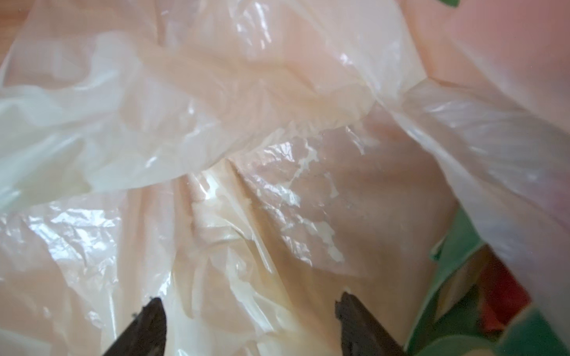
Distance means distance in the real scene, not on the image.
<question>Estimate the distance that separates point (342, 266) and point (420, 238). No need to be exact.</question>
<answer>4 cm</answer>
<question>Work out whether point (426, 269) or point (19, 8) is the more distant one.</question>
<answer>Point (19, 8)</answer>
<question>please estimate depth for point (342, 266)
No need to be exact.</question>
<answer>16 cm</answer>
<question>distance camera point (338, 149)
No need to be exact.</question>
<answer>16 cm</answer>
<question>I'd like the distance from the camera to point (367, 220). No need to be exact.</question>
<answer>16 cm</answer>
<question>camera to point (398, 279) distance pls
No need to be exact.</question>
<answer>15 cm</answer>
